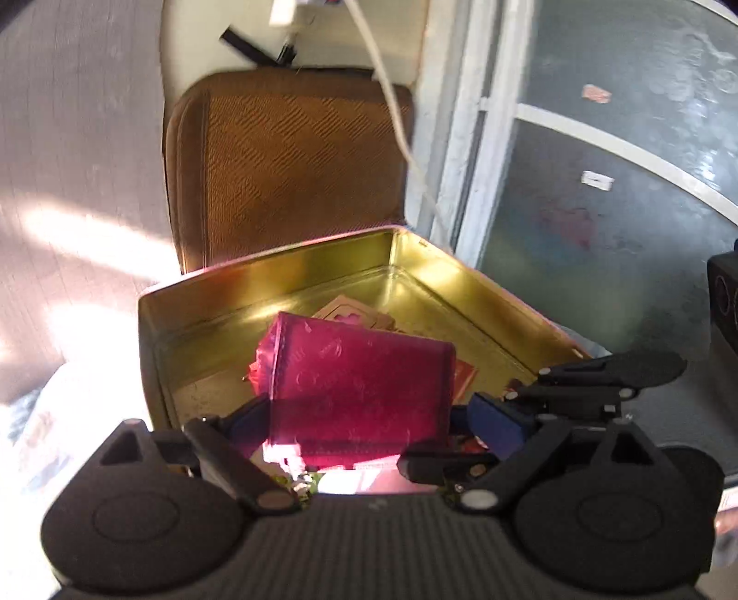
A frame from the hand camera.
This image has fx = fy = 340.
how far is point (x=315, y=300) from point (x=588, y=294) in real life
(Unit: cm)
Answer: 37.4 cm
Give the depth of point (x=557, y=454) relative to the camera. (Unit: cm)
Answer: 7.5 cm
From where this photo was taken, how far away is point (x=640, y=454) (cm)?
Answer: 6.8 cm
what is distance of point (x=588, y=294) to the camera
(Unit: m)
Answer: 0.427 m
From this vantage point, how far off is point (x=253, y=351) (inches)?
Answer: 11.2 in
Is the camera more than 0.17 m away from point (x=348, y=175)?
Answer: yes
